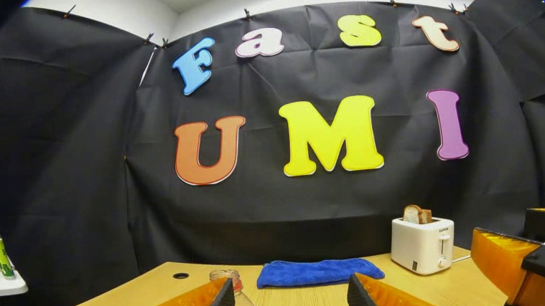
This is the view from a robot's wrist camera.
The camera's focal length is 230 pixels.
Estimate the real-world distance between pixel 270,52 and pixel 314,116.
Approximately 421 mm
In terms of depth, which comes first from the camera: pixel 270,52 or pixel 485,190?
Pixel 485,190
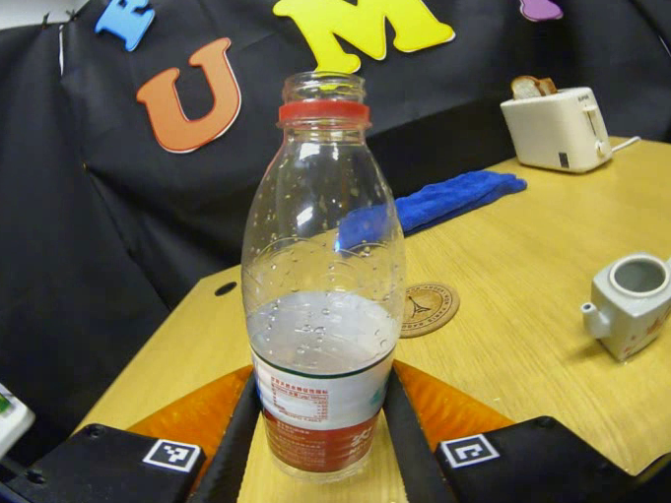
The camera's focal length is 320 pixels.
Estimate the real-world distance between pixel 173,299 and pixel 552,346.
Approximately 877 mm
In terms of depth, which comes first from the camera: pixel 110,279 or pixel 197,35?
Pixel 197,35
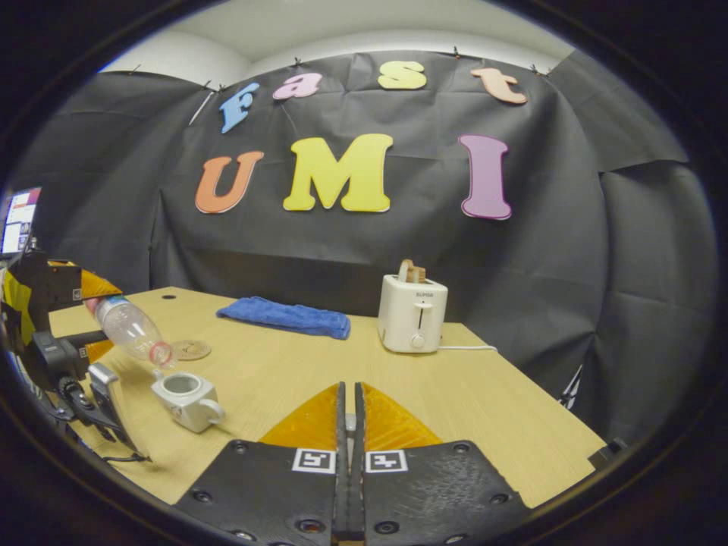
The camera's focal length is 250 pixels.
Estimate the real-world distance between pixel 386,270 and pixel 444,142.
Approximately 500 mm
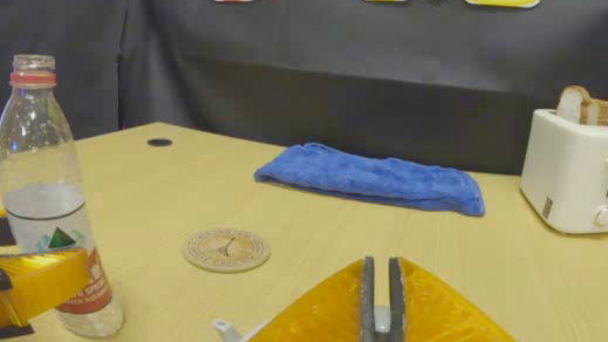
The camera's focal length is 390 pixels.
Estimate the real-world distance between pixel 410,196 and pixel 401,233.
Approximately 98 mm
